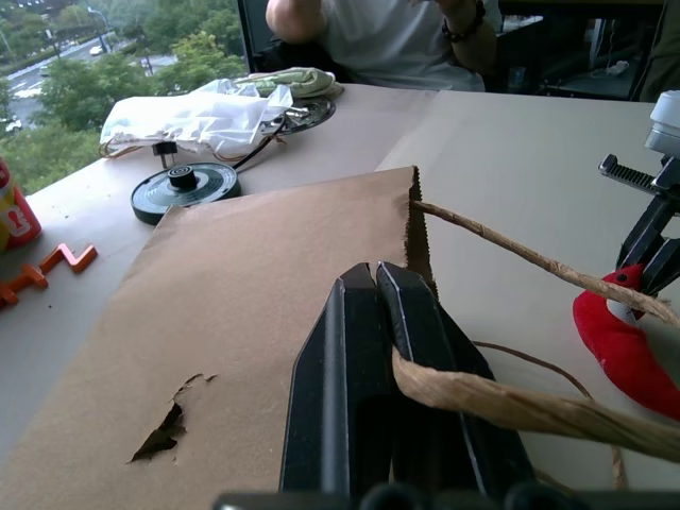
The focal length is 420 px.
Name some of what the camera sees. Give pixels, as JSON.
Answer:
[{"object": "twisted-cord handle", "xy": [510, 404]}]

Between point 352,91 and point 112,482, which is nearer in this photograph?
point 112,482

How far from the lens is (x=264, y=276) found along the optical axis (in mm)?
155

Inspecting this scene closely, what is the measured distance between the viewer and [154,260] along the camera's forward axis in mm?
198

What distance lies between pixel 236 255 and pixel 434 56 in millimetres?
885

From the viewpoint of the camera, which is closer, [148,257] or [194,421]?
[194,421]

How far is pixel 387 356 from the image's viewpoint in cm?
6.4

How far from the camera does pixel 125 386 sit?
13.5 cm

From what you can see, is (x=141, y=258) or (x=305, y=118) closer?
(x=141, y=258)

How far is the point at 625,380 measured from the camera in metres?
0.216

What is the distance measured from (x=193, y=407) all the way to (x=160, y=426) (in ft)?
0.034

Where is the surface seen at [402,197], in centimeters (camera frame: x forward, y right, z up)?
(15.7, 2.2, 2.3)

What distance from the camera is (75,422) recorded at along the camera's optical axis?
0.129 meters

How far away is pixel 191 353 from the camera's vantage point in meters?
0.137

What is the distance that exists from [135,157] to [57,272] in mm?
227

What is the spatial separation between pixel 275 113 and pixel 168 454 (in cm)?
51.1

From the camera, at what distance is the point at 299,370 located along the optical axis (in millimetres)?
65

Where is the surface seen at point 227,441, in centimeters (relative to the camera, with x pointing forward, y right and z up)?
(10.6, -2.9, -4.6)
